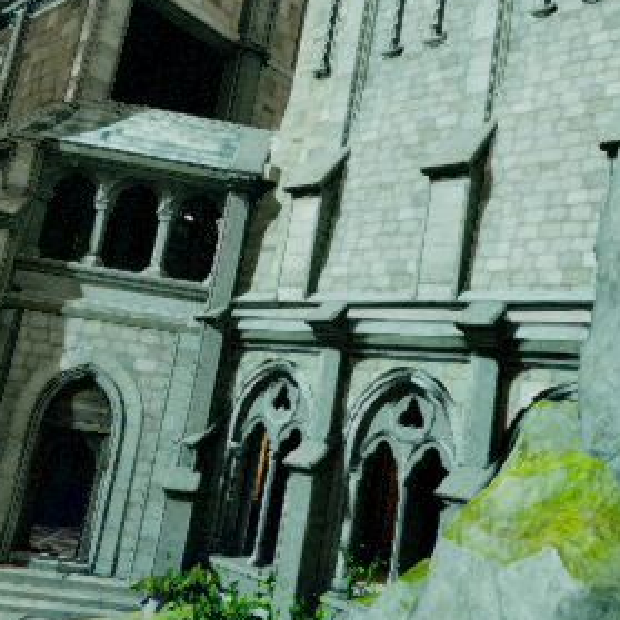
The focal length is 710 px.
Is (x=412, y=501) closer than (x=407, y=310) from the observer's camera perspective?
No

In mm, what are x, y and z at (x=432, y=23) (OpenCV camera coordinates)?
(2503, -5793, 14013)

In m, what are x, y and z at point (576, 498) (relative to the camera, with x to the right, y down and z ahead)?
(3.21, 2.25, 8.27)

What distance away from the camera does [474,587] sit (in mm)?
8299

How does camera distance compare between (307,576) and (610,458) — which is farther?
(307,576)

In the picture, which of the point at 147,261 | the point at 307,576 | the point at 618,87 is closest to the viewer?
the point at 618,87

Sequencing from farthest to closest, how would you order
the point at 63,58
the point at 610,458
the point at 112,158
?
the point at 63,58
the point at 112,158
the point at 610,458

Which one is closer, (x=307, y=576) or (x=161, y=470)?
(x=307, y=576)

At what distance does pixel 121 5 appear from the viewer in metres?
18.1

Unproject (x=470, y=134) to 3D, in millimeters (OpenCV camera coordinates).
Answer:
(2857, -3108, 12250)

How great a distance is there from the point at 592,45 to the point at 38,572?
14.0 metres

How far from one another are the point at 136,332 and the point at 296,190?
4.55 meters

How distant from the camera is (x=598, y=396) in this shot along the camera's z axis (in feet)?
29.0

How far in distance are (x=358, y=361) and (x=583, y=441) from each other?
15.5ft

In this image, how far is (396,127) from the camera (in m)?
13.9

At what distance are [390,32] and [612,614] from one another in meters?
11.9

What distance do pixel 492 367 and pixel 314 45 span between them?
9.47 m

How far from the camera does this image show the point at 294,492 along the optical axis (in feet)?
41.1

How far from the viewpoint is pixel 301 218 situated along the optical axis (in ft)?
47.0

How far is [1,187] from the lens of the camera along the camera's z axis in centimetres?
1583

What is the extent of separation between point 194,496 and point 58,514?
21.5 ft

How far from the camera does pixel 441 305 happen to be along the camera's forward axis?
37.6ft

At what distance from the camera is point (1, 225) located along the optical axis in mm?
15251
